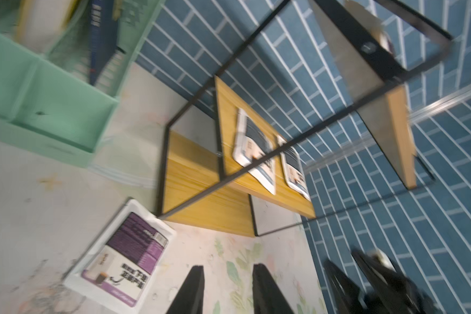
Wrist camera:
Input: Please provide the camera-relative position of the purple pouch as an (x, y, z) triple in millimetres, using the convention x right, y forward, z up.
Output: (-149, 266, -124)
